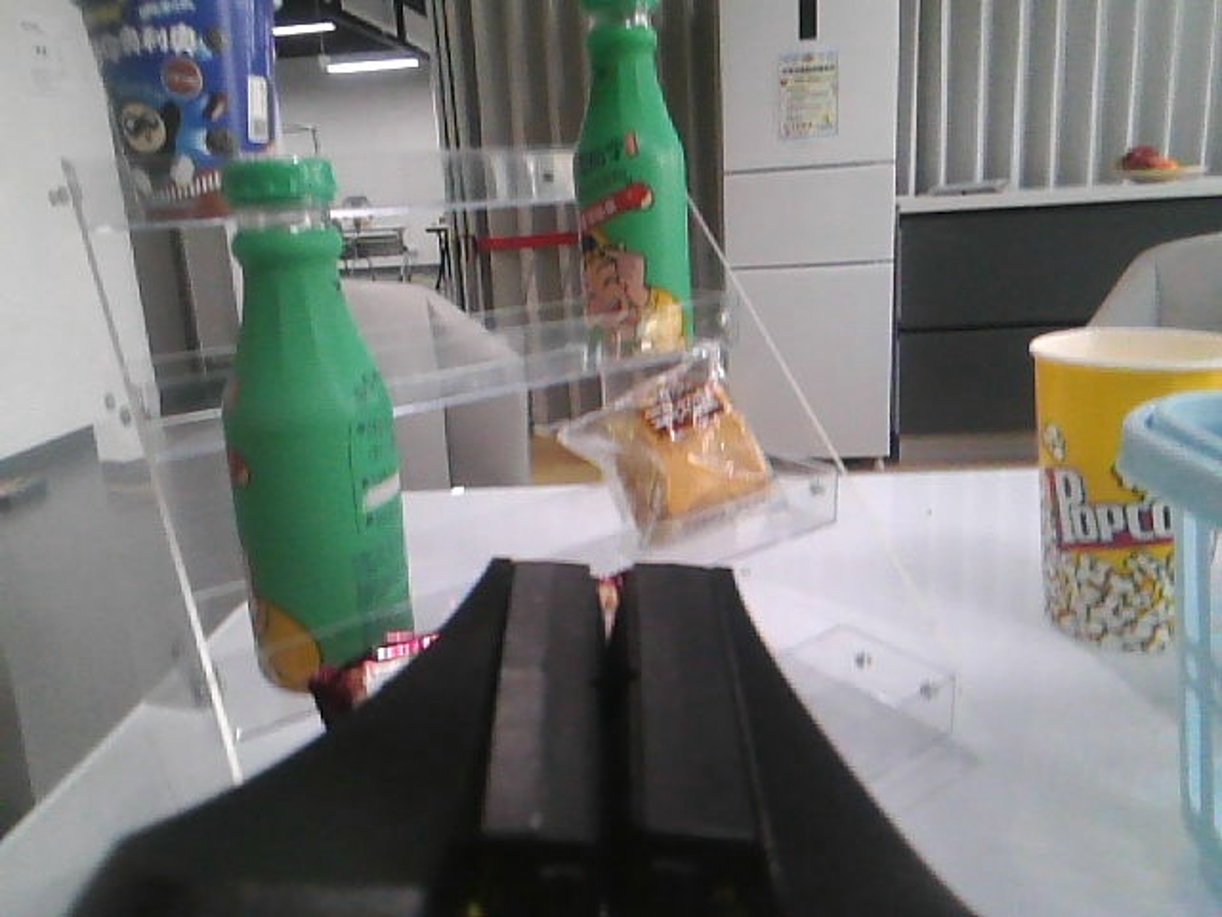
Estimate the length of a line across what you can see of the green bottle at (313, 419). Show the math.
Real span ≈ 6.4 cm
Endpoints: (224, 431), (391, 409)
Span in the image = sqrt((391 - 224)^2 + (431 - 409)^2) = 168 px
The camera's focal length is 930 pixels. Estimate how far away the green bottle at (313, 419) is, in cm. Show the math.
Distance from the camera = focal length * real span / span in the image = 930 * 6.4 / 168 = 35.4 cm
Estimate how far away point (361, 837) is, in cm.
6.4
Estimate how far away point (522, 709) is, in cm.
8.5
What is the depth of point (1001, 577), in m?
0.685
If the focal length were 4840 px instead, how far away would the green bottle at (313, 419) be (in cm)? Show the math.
Distance from the camera = focal length * real span / span in the image = 4840 * 6.4 / 168 = 184.4 cm
